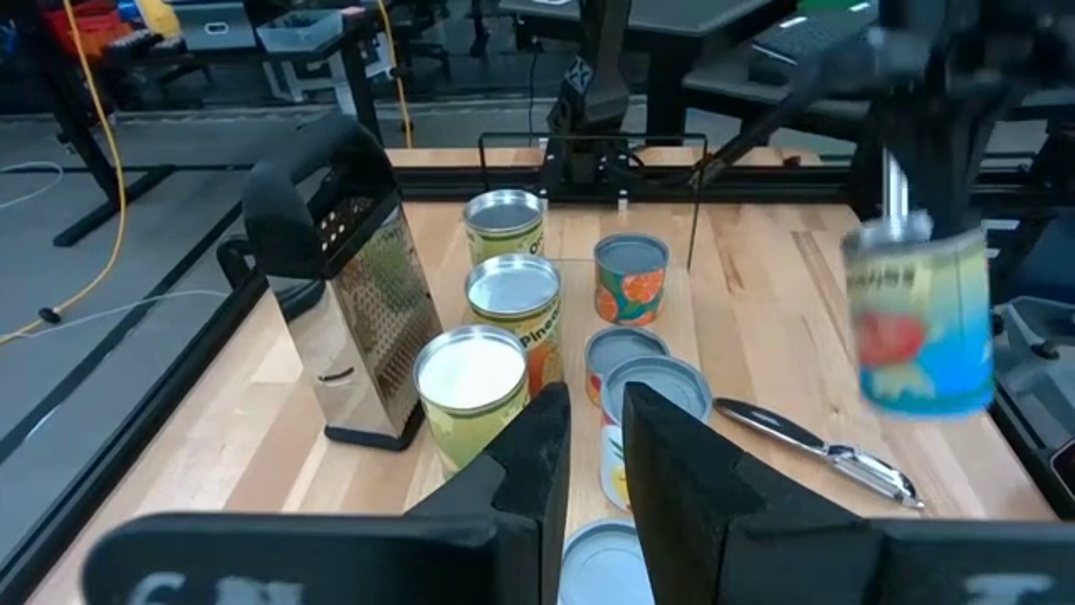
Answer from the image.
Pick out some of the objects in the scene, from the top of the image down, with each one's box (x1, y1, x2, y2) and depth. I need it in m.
gray plastic bin: [257, 10, 343, 54], 1.728 m
metal box grater: [244, 116, 442, 449], 0.355 m
yellow pineapple can: [464, 190, 544, 266], 0.451 m
orange fruit can: [595, 234, 669, 326], 0.458 m
yellow pineapple can: [465, 254, 564, 397], 0.373 m
yellow pineapple can: [413, 326, 529, 477], 0.318 m
orange fruit can: [586, 326, 670, 407], 0.430 m
yellow pineapple can: [598, 355, 712, 511], 0.328 m

